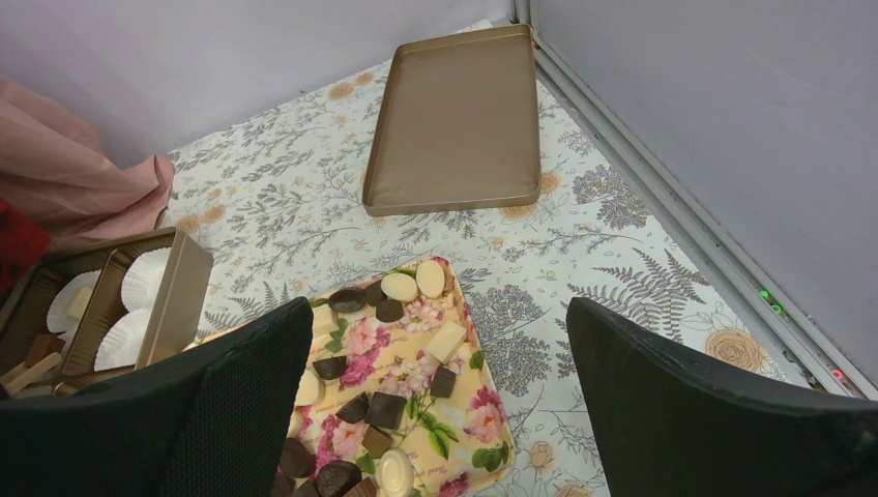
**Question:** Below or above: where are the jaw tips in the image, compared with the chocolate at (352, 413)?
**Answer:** above

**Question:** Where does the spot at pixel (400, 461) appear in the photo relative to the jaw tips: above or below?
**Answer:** below

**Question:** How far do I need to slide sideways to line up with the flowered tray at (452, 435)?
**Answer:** right 0.3 in

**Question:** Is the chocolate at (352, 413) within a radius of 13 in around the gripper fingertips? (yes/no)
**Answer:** yes

